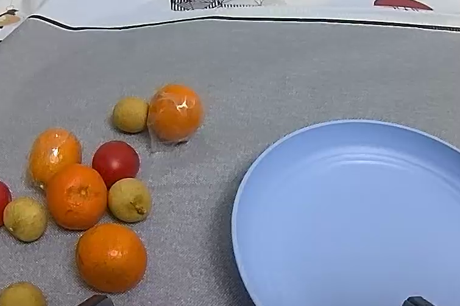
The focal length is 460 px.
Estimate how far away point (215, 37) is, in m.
0.410
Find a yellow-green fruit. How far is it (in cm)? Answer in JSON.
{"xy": [20, 302], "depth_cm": 20.3}
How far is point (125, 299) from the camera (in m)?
0.236
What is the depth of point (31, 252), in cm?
24.5
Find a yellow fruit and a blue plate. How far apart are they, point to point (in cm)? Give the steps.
Yellow fruit: pixel (128, 200), depth ≈ 26.0 cm
Blue plate: pixel (355, 216), depth ≈ 28.5 cm
Gap in the image plane ≈ 13.8 cm
Depth gap = 28.5 - 26.0 = 2.5 cm
Distance = √(gap in the image plane² + depth gap²) = √(13.8² + 2.5²) = 14.0 cm
